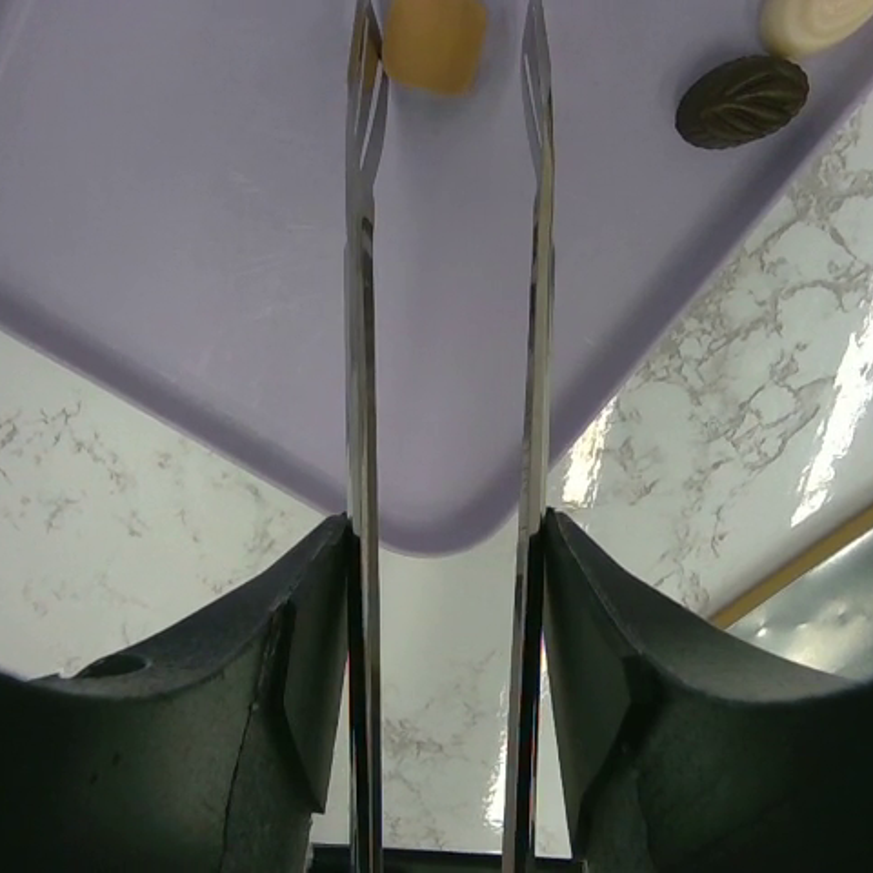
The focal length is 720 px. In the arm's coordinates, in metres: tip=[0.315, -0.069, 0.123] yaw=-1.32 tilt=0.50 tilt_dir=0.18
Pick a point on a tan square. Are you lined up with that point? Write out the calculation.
Tan square: at (431, 44)
Going straight down, the gripper lands at: (436, 377)
Offset right in the picture ≈ 0.000 m
Offset up in the picture ≈ 0.102 m
Picture right, in the arm's axes = (cos(yaw), sin(yaw)) = (cos(-1.32), sin(-1.32)) = (0.248, -0.969)
Picture up, in the arm's axes = (-sin(yaw), cos(yaw)) = (0.969, 0.248)
Move = offset right * picture right + offset up * picture up = 0.000 * (0.248, -0.969) + 0.102 * (0.969, 0.248) = (0.099, 0.025) m
Goal = tip + move = (0.315, -0.069) + (0.099, 0.025) = (0.414, -0.044) m
Distance to move = sqrt(0.099^2 + 0.025^2) = 0.102 m
Lined up (within 0.02 m)? 0.102 >= 0.02, so no
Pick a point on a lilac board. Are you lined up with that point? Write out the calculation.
Lilac board: at (124, 164)
Going straight down, the gripper lands at: (436, 377)
Offset right in the picture ≈ -0.095 m
Offset up in the picture ≈ 0.072 m
Picture right, in the arm's axes = (cos(yaw), sin(yaw)) = (cos(-1.32), sin(-1.32)) = (0.248, -0.969)
Picture up, in the arm's axes = (-sin(yaw), cos(yaw)) = (0.969, 0.248)
Move = offset right * picture right + offset up * picture up = -0.095 * (0.248, -0.969) + 0.072 * (0.969, 0.248) = (0.046, 0.110) m
Goal = tip + move = (0.315, -0.069) + (0.046, 0.110) = (0.361, 0.041) m
Distance to move = sqrt(0.046^2 + 0.110^2) = 0.119 m
Lined up (within 0.02 m)? 0.119 >= 0.02, so no
